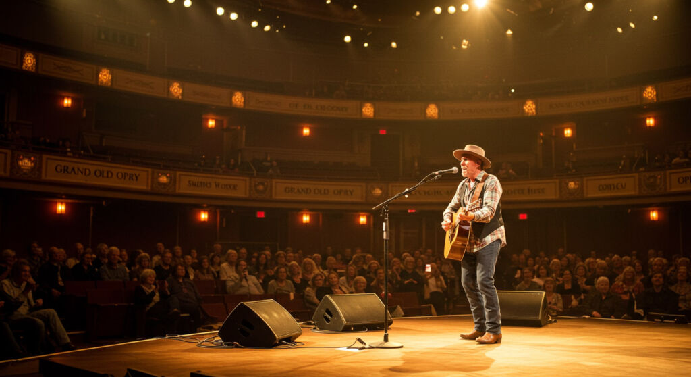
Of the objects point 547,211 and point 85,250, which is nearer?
point 85,250

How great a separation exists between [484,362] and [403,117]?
15.7m

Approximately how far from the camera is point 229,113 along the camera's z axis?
18.4 meters

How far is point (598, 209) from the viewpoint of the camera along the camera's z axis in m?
17.6

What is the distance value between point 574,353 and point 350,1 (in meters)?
13.8

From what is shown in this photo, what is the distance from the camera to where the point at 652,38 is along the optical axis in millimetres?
18406

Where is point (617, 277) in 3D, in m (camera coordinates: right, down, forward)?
(4.44, 1.45, 9.65)

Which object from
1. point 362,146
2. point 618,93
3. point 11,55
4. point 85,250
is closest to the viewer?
point 85,250

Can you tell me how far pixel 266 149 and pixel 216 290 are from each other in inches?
398

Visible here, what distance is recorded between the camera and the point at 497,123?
19.3 m

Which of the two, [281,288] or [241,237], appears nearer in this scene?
[281,288]

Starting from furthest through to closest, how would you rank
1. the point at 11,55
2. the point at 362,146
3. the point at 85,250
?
the point at 362,146
the point at 11,55
the point at 85,250

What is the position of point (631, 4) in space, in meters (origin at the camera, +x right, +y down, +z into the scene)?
(7.82, -5.03, 16.16)

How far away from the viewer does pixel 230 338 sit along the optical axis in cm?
438

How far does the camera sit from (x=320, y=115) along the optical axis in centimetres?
1852

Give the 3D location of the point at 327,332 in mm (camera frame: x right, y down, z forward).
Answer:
(-155, 1249, 5121)

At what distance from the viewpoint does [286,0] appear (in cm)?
1752

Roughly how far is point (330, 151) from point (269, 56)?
12.5 ft

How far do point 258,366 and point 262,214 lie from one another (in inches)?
589

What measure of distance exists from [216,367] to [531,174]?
15.5 metres

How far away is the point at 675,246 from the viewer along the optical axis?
16.4m

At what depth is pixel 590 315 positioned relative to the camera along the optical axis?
284 inches

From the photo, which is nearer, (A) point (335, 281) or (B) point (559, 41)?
(A) point (335, 281)
